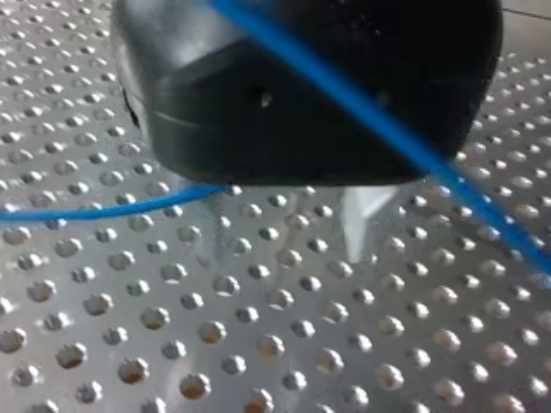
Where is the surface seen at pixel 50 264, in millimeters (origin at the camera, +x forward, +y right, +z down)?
(184, -81, 21)

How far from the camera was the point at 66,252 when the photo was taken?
190 millimetres

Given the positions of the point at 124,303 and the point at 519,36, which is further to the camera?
the point at 519,36

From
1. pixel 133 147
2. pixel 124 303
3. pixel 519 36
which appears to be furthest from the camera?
pixel 519 36

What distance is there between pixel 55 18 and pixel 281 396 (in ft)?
0.823

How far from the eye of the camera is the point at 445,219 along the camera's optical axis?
23.3 cm

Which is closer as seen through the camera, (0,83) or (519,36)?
(0,83)

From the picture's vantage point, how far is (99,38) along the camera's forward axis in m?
0.290

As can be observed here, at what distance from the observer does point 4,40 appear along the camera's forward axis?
0.899 feet

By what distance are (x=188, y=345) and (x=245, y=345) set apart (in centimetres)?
1.9

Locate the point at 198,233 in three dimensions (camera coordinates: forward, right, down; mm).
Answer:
(205, -30, 11)

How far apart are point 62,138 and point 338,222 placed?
0.127 m

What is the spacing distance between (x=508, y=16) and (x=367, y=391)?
1.062ft

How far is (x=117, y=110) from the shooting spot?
0.816ft

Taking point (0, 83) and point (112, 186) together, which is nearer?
point (112, 186)

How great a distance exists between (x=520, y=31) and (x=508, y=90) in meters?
0.086

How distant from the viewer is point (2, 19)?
0.289 meters

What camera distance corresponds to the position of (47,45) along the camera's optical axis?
28.0 centimetres

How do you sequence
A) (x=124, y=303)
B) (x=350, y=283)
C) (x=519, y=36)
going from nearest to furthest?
(x=124, y=303) < (x=350, y=283) < (x=519, y=36)

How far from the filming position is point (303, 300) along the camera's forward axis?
19.1 cm

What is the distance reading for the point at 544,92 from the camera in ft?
1.054

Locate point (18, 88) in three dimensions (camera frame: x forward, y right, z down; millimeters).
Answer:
(248, -124, -57)

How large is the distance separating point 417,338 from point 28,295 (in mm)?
136
